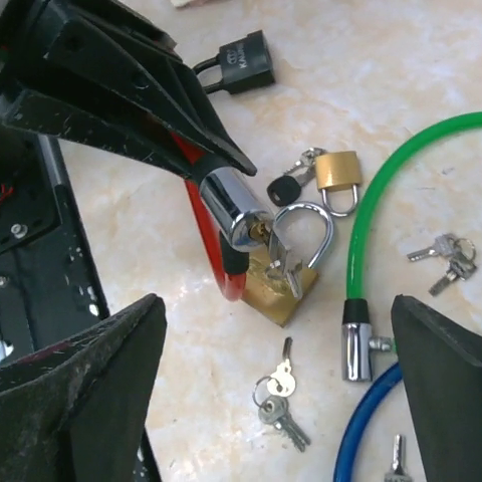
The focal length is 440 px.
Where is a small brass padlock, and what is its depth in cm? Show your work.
Location: (336, 165)
Edge pixels: (336, 153), (342, 216)
Apparent span = √((342 − 336)² + (216 − 153)²) = 63 px
Real span ≈ 5.4 cm
Distance from the camera = focal length × real span / apparent span = 440 × 5.4 / 63 = 37.7 cm
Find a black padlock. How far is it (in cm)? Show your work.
Location: (242, 59)
Edge pixels: (226, 44), (242, 91)
Apparent span = √((242 − 226)² + (91 − 44)²) = 50 px
Real span ≈ 5.1 cm
Distance from the camera = focal length × real span / apparent span = 440 × 5.1 / 50 = 44.9 cm
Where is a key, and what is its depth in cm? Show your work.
Location: (274, 416)
Edge pixels: (264, 403), (308, 436)
Apparent span = √((308 − 264)² + (436 − 403)²) = 55 px
Real span ≈ 3.9 cm
Distance from the camera = focal length × real span / apparent span = 440 × 3.9 / 55 = 31.2 cm
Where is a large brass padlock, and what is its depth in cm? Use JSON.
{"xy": [268, 296], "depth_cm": 33.5}
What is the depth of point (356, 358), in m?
0.300
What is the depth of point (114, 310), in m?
0.374
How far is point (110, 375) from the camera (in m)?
0.102
